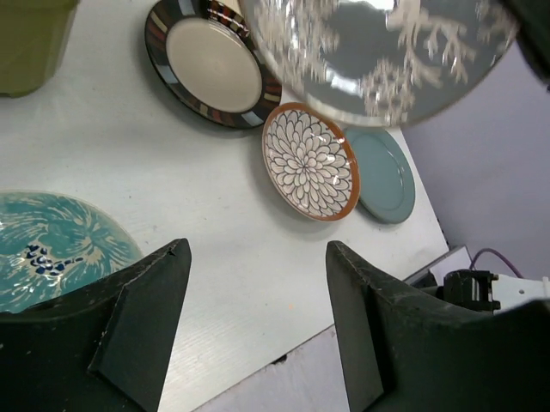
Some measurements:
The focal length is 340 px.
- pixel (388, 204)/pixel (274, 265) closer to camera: pixel (274, 265)
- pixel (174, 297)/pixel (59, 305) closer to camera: pixel (59, 305)
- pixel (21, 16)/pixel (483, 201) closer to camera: pixel (21, 16)
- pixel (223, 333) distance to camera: 15.9 inches
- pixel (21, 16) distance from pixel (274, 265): 14.6 inches
